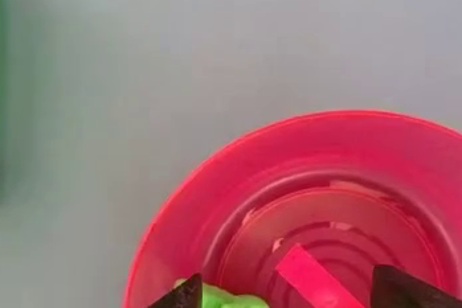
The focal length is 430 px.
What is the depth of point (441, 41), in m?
0.15
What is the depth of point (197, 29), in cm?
15.3
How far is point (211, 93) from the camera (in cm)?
15.4
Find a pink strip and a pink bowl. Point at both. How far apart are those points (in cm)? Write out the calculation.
Pink strip: pixel (301, 269), depth ≈ 14.9 cm
Pink bowl: pixel (362, 185), depth ≈ 14.3 cm
Offset across the image ≈ 3.4 cm
Depth offset = 14.9 − 14.3 = 0.6 cm
Distance = √(offset across the image² + depth offset²) = √(3.4² + 0.6²) = 3.5 cm
